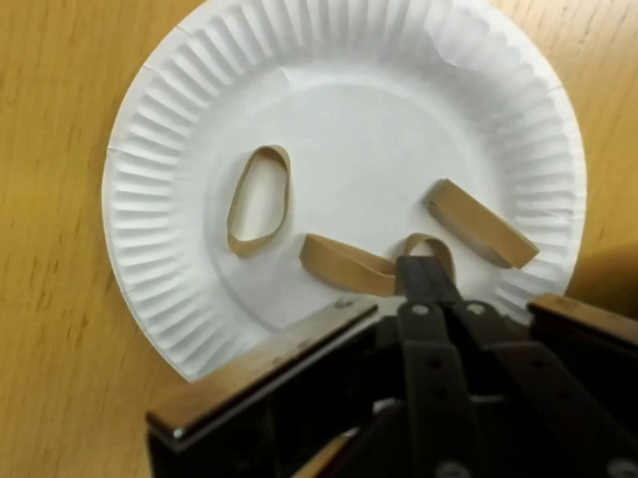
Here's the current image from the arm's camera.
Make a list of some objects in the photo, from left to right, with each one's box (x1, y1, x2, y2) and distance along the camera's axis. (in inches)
white paper plate: [102, 0, 585, 379]; 8.8 in
tan rubber band: [227, 145, 290, 256]; 8.9 in
tan rubber band: [299, 233, 455, 297]; 9.2 in
tan rubber band: [427, 179, 539, 268]; 9.0 in

